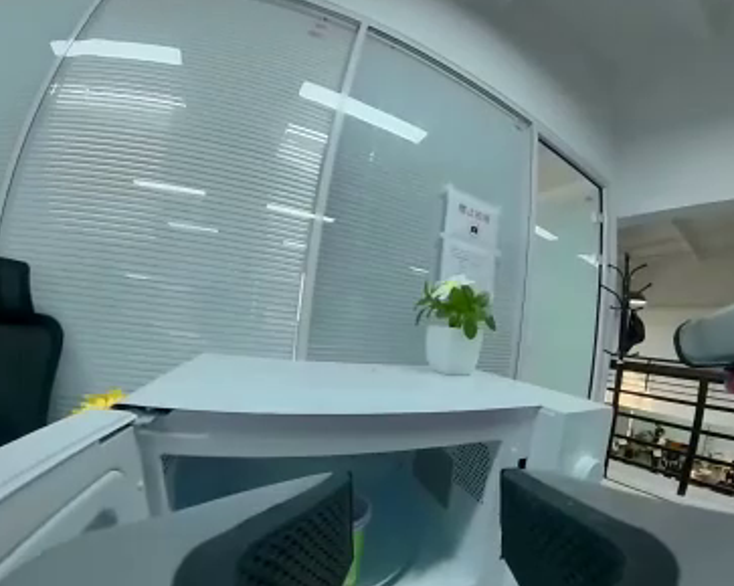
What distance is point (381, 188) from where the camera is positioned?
4.070 feet

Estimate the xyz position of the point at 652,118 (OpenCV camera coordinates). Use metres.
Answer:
(2.352, -1.629, 1.779)

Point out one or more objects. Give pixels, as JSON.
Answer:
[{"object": "cup", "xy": [356, 542]}]

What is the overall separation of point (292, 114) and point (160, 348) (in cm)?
94.6

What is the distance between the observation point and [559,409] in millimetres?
248

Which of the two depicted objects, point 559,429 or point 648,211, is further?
point 648,211

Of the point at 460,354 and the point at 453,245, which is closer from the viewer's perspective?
the point at 460,354

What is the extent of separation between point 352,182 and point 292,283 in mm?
459

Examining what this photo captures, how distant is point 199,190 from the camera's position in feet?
3.257

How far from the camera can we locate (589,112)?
6.442 ft

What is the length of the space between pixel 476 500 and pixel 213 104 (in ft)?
4.435

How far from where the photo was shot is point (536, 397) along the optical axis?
299 millimetres

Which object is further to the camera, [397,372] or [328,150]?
[328,150]

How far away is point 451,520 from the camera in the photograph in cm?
29.1

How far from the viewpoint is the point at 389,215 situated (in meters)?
1.249

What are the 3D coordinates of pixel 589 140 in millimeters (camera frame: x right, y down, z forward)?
(1690, -1276, 1916)

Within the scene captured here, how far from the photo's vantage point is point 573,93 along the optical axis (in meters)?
1.883

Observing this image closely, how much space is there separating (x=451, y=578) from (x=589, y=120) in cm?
298.9
